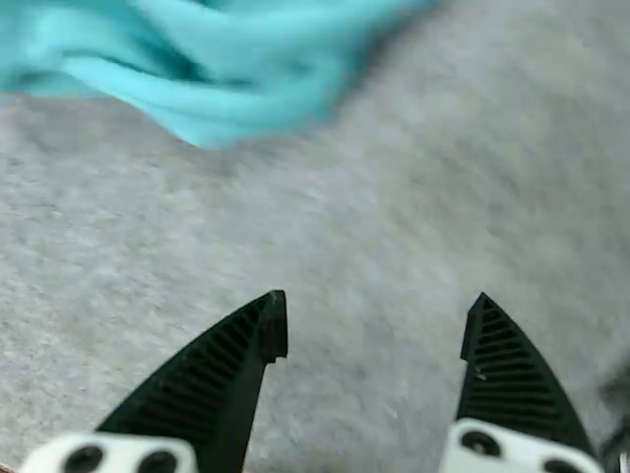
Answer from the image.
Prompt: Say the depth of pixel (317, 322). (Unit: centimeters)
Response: around 23.5 cm

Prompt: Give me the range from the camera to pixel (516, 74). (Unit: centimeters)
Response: around 18.4 cm

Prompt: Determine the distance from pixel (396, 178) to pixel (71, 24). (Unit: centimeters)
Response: around 14.3 cm

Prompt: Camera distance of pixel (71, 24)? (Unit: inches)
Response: around 6.6 in

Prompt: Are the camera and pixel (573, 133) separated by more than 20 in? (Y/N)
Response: N

